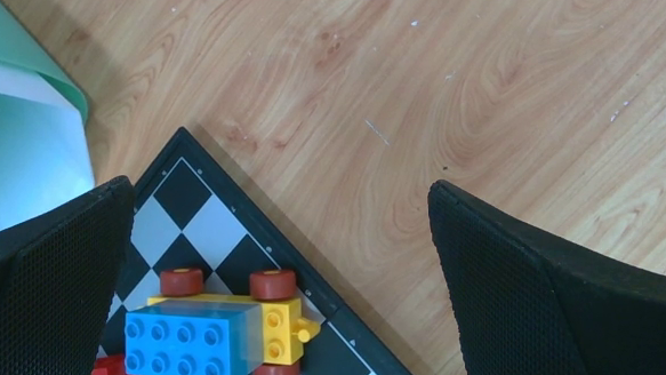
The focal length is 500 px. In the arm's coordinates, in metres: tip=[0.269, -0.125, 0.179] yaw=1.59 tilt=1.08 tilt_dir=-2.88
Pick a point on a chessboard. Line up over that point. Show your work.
Chessboard: at (203, 229)
Where the gripper would land: (397, 195)
Error right in the picture ≈ -0.122 m
Error up in the picture ≈ -0.024 m
Picture right, in the arm's axes = (cos(yaw), sin(yaw)) = (cos(1.59), sin(1.59)) = (-0.019, 1.000)
Picture up, in the arm's axes = (-sin(yaw), cos(yaw)) = (-1.000, -0.019)
Move = error right × picture right + error up × picture up = -0.122 × (-0.019, 1.000) + (-0.024) × (-1.000, -0.019) = (0.026, -0.122) m
New position = tip + move = (0.269, -0.125) + (0.026, -0.122) = (0.295, -0.247) m
Length of the move = √(0.026² + (-0.122)²) = 0.125 m
Lined up before the move (within 0.02 m)? 0.125 ≥ 0.02, so no
